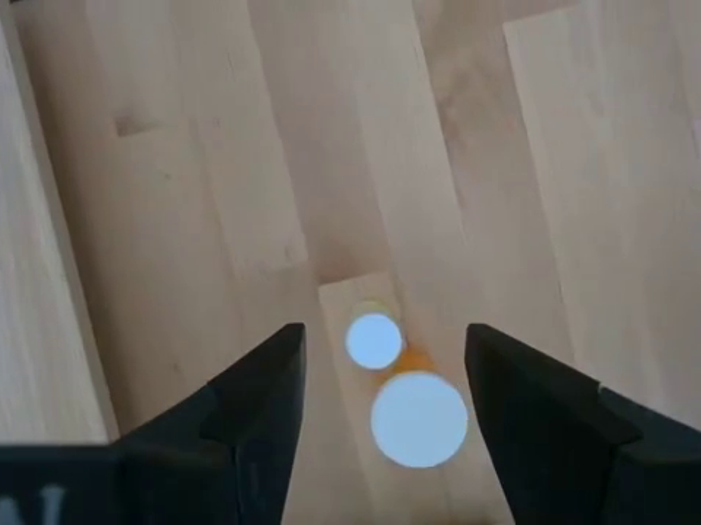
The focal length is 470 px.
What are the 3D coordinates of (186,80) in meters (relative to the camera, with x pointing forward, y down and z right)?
(0.277, -0.108, -0.097)

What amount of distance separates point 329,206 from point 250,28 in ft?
0.37

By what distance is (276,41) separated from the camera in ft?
0.90

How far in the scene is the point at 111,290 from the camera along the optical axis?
286 mm

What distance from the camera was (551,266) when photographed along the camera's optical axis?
28.2 centimetres

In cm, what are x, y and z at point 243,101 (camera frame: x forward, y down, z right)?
(27.7, -9.5, -6.3)

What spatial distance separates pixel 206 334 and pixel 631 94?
28.7 cm

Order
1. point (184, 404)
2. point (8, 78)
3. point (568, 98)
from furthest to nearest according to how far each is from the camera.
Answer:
point (568, 98) > point (8, 78) > point (184, 404)

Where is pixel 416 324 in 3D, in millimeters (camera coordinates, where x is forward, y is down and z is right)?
(285, 37, 39)

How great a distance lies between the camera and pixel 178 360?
288 millimetres

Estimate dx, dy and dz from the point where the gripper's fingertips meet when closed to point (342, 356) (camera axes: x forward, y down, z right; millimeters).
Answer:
(177, 39, -12)

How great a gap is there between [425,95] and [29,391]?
271mm

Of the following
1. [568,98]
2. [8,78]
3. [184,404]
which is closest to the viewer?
[184,404]

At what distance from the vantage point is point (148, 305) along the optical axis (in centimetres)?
28.6

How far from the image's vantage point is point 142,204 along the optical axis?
0.28 metres

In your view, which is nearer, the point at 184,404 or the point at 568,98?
the point at 184,404

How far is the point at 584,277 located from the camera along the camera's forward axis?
282 mm

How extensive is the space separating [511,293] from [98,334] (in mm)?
252

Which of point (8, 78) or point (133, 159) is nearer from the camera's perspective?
point (8, 78)

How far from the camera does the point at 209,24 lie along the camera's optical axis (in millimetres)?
274

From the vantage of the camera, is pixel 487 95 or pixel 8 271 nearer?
pixel 8 271

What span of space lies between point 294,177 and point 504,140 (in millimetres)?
124

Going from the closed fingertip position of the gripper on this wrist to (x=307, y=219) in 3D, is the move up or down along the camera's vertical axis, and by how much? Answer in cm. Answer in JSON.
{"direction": "up", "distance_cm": 4.3}

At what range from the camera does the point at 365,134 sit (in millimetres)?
278

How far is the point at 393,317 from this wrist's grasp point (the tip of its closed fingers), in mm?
176

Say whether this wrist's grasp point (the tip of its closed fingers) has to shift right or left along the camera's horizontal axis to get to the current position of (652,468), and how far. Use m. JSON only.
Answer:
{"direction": "right", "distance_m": 0.025}

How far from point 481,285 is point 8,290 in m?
0.26
